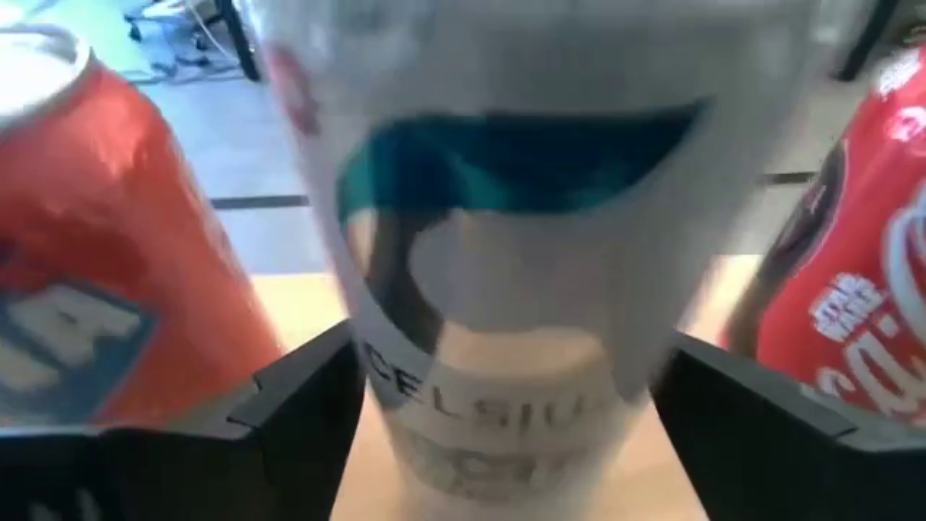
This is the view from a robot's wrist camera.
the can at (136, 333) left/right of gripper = Left.
